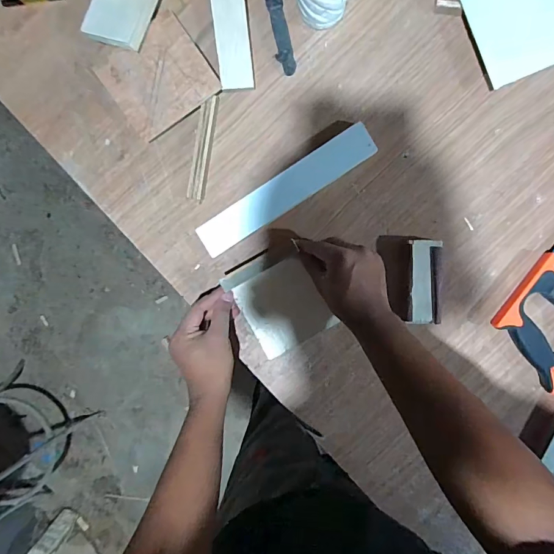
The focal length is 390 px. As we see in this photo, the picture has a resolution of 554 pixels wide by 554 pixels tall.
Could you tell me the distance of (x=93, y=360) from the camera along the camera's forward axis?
1.397 m

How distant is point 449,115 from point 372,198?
0.487 feet

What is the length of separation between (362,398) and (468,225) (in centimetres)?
27.2

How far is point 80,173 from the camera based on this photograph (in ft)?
1.805

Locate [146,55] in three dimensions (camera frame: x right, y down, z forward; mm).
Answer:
(-164, -285, 493)

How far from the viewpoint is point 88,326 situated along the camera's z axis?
1.389 meters

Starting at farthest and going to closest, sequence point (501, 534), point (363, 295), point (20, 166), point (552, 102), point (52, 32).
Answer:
point (20, 166), point (52, 32), point (552, 102), point (363, 295), point (501, 534)

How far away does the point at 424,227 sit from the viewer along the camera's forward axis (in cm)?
49.0

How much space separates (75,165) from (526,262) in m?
0.622

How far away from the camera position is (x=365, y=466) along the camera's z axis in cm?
53.7

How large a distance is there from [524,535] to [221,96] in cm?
55.0

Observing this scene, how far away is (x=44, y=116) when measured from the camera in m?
0.546

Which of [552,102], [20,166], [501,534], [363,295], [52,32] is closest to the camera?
[501,534]

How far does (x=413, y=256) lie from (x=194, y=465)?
33.8 cm

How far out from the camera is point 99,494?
4.863 ft

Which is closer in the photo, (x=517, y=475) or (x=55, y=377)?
(x=517, y=475)

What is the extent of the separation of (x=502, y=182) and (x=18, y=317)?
1540 mm

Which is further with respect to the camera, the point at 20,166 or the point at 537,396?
the point at 20,166

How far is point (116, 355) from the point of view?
4.525 ft

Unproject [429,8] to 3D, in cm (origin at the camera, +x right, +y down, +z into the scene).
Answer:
(20.2, -35.5, 46.2)

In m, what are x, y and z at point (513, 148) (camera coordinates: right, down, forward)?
(0.316, -0.171, 0.467)

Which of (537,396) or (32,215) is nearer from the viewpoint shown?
(537,396)

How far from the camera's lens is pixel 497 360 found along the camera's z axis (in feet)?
1.620
